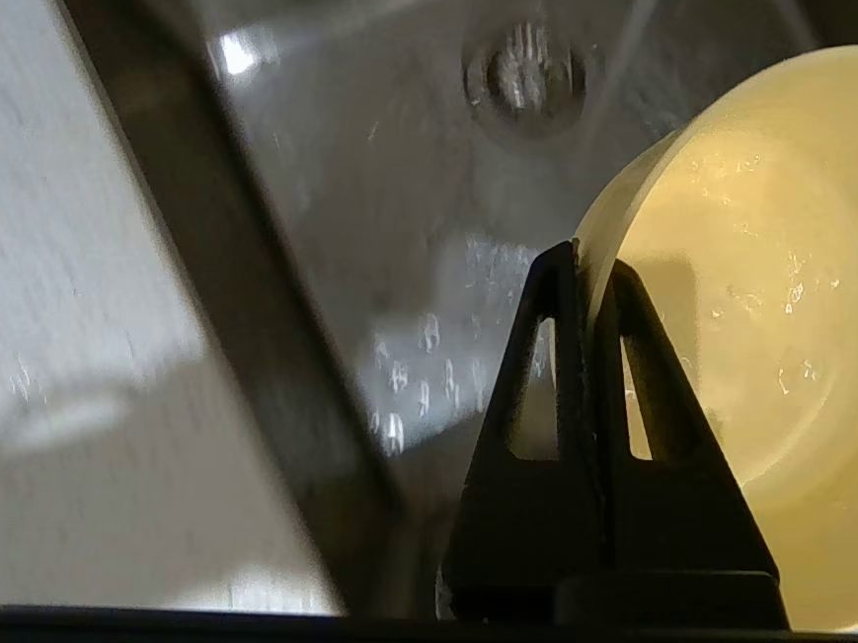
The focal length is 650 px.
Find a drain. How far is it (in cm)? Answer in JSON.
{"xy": [523, 71], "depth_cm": 54.1}
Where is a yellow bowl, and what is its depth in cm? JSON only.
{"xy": [834, 231], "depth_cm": 16.8}
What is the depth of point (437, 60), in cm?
53.3
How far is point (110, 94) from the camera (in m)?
0.29
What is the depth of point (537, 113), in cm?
53.8
